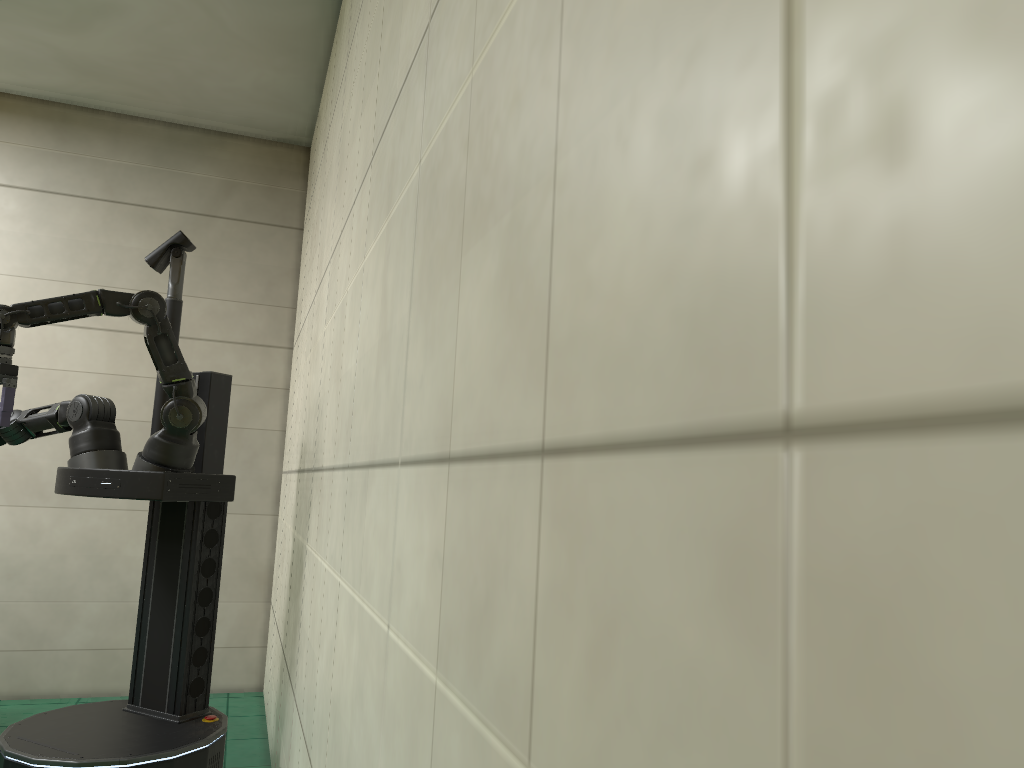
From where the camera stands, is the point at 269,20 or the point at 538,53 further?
the point at 269,20

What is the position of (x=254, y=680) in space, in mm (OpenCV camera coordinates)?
(-1180, 1358, 3607)

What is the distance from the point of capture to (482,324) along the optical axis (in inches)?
27.17

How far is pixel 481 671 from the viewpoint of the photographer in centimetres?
60.6

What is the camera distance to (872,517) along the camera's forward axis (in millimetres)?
247

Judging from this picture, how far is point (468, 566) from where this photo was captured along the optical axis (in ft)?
2.179

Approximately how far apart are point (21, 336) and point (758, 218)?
386.3cm

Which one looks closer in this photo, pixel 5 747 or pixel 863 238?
pixel 863 238

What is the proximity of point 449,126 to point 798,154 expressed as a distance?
2.145ft

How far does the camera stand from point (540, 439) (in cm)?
53.0

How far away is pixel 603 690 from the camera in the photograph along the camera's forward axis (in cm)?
41.0

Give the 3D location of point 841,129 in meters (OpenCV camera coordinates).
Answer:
(0.116, -0.089, 0.277)

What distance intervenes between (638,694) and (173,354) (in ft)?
6.840

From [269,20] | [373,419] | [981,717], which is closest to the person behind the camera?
[981,717]

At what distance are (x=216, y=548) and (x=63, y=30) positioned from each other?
210.7 centimetres

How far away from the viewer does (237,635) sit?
360.4cm

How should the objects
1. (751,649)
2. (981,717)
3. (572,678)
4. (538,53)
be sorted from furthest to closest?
(538,53)
(572,678)
(751,649)
(981,717)

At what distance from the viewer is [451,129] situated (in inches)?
34.69

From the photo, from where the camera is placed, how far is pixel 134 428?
3.560m

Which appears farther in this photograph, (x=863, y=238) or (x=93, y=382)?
(x=93, y=382)

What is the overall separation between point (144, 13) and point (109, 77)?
2.007 ft

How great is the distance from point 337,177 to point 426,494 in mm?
1660

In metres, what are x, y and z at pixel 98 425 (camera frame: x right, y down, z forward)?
(-1.236, 0.124, 2.353)
